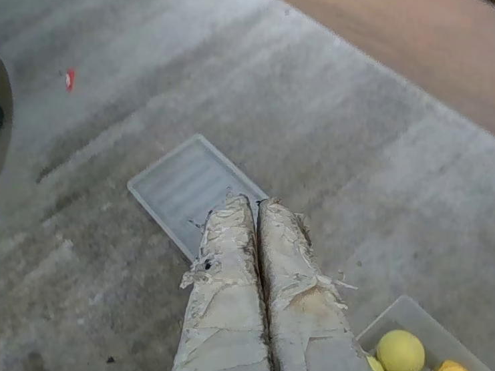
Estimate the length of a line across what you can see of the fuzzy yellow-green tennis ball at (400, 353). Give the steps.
Physical size: about 6.2 cm
Opposite edges: (385, 369), (416, 338)
Size in pixels = sqrt((416 - 385)^2 + (369 - 338)^2) = 44 px
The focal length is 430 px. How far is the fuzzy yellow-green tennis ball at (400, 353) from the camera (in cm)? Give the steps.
Distance = focal length * physical size / size in pixels = 430 * 6.2 / 44 = 60.6 cm
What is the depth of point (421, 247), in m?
0.721
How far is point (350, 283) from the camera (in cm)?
70.8
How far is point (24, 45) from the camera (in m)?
1.073
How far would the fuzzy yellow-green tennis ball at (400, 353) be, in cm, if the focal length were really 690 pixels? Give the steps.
Distance = focal length * physical size / size in pixels = 690 * 6.2 / 44 = 97.2 cm
